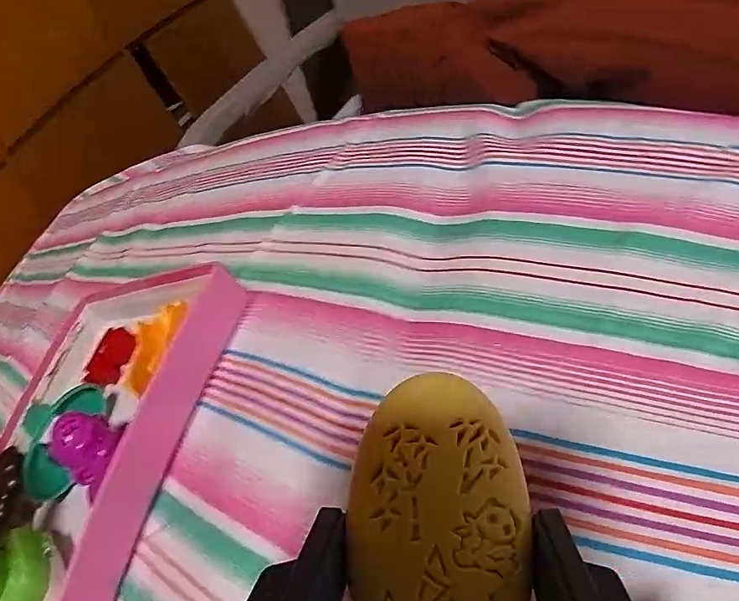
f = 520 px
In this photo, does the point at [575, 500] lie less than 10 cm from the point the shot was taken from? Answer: no
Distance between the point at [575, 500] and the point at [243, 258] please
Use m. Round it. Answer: 0.25 m
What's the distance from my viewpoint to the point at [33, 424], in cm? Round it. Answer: 26 cm
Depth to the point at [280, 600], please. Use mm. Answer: 77 mm
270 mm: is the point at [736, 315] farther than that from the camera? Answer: no
